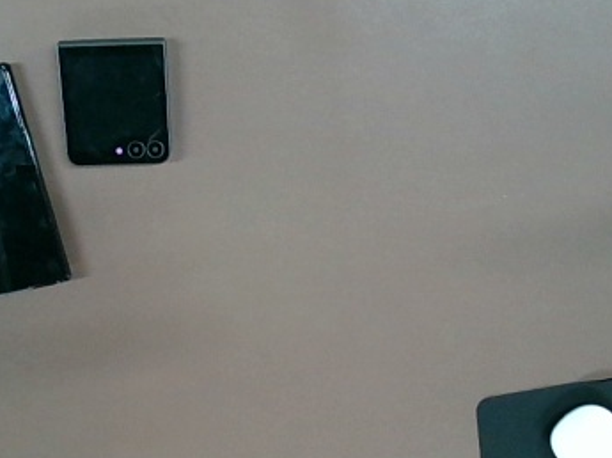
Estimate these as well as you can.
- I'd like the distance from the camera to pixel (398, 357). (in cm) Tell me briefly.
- Estimated at 53.5 cm.
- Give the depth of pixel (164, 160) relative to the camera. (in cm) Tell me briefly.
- 47.4 cm, roughly.
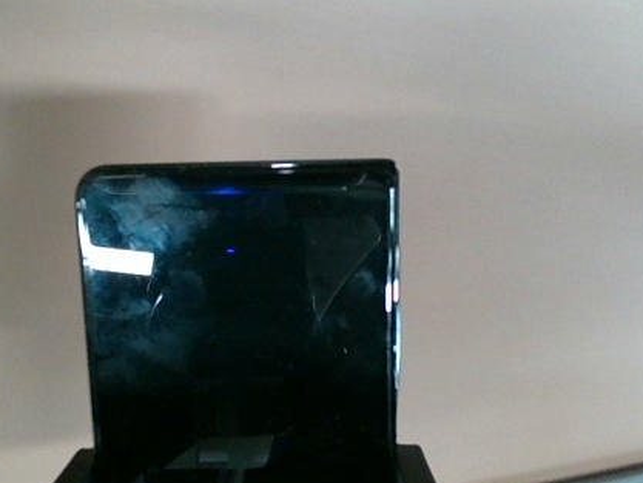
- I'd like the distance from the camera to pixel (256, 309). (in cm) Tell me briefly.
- Estimated at 13.2 cm.
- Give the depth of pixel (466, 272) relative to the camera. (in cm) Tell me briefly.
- 33.5 cm, roughly.
